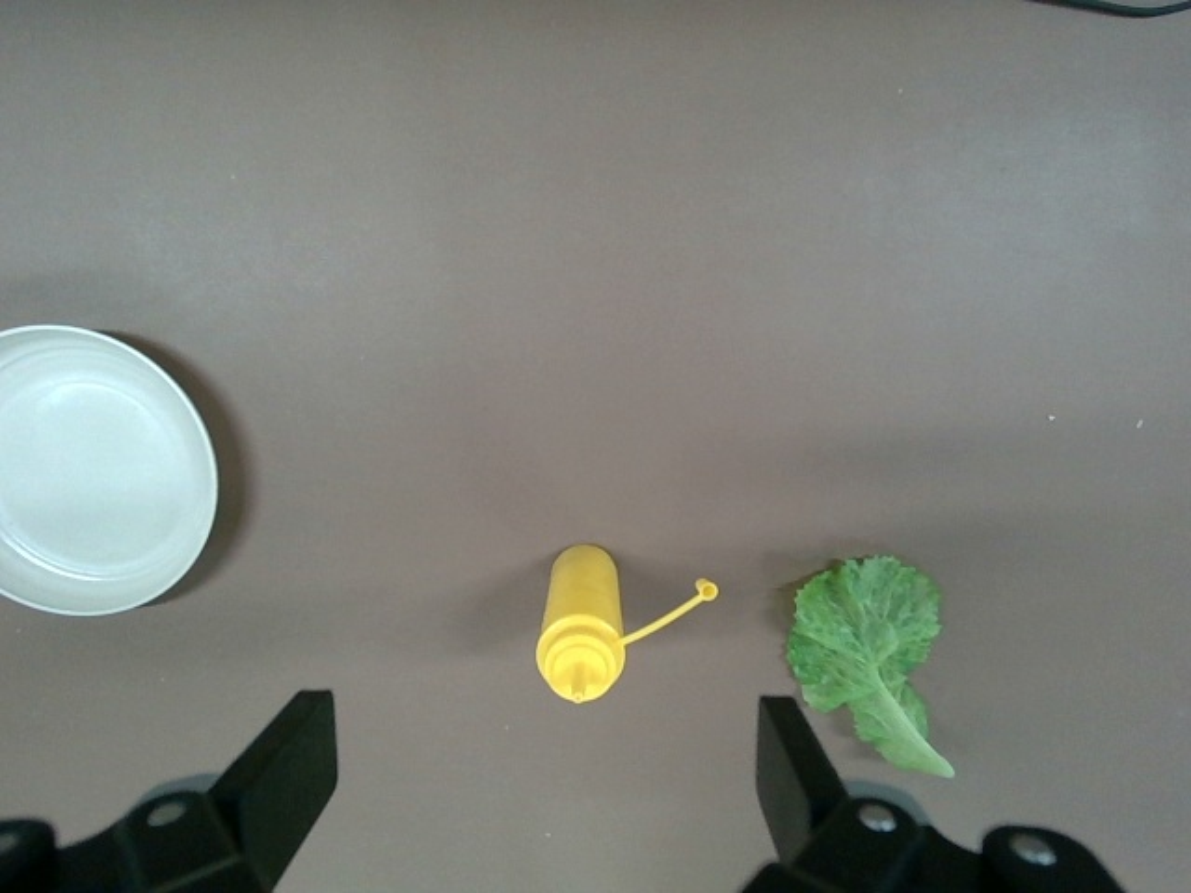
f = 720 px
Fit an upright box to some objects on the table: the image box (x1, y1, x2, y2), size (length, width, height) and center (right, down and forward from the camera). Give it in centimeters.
yellow squeeze bottle: [536, 545, 718, 703]; [10.3, 4.0, 15.4]; [2.0, 9.3, 44.3] cm

